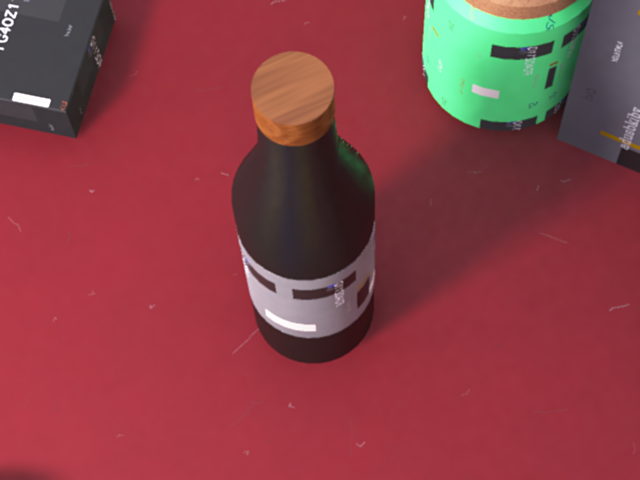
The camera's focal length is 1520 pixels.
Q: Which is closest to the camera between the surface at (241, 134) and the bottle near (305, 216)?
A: bottle near (305, 216)
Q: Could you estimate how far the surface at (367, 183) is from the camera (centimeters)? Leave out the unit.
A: 62.3
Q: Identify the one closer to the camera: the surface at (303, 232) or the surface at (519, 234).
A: surface at (303, 232)
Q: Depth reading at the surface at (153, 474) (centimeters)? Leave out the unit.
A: 72.9
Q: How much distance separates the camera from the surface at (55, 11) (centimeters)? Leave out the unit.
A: 79.2
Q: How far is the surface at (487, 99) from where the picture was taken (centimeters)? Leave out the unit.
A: 75.7
